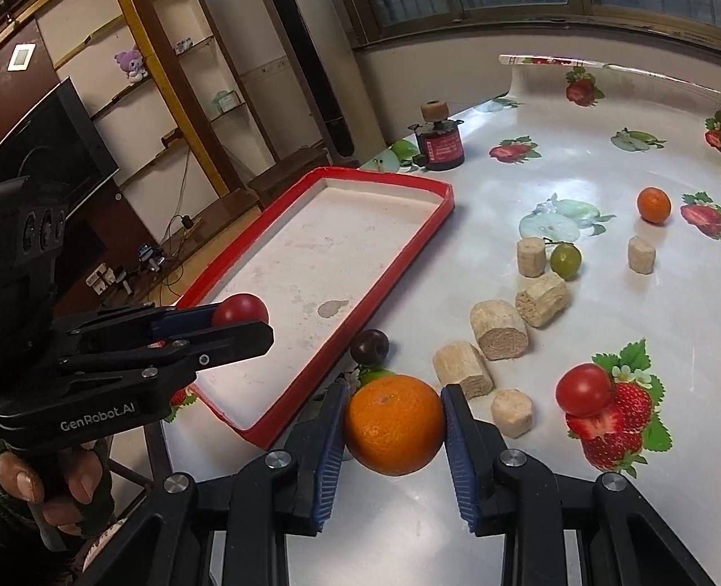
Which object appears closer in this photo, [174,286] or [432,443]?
[432,443]

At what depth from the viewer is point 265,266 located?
0.386 m

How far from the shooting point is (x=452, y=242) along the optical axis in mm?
321

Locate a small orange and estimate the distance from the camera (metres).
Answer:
(654, 204), 0.225 metres

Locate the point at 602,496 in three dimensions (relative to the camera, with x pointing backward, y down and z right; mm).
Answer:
(-55, 47, 55)

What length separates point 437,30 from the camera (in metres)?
1.312

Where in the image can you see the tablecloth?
(693, 470)

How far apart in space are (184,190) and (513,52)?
6.402 ft

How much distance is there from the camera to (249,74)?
1.798 metres

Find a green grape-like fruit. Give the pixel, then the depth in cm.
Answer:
(566, 260), 23.1 cm

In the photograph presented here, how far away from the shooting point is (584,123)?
41.5 centimetres

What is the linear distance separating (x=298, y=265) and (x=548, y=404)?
275 mm

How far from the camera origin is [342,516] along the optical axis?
0.594 feet

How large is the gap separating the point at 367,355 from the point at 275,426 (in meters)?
0.083

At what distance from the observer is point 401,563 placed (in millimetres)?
149

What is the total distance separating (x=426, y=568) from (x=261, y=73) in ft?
7.868

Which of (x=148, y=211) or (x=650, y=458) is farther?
(x=148, y=211)

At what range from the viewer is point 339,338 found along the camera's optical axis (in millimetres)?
254

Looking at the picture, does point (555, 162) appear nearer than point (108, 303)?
Yes

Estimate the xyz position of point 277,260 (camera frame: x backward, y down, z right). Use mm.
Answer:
(-385, -37, -94)

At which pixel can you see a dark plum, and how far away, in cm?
[370,346], 24.2 cm
